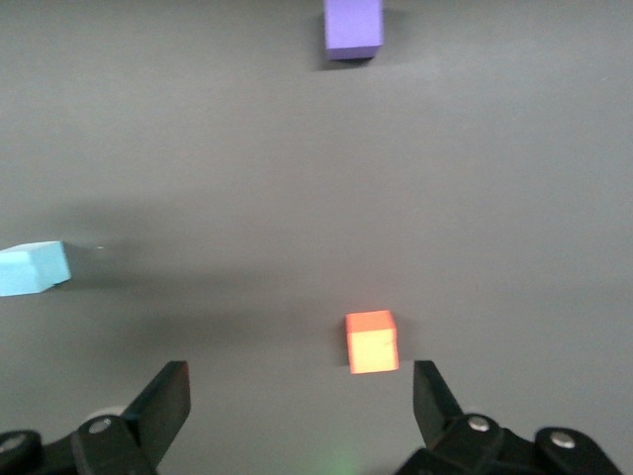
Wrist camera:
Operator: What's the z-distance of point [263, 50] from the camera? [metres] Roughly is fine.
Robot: 0.49 m
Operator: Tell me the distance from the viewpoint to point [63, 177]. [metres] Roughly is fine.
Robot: 0.54 m
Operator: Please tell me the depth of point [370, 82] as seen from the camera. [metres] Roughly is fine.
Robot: 0.50 m
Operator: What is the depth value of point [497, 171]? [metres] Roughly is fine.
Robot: 0.52 m
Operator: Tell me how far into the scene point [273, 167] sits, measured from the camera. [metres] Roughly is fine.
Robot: 0.53 m
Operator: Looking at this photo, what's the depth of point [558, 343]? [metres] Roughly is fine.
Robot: 0.58 m
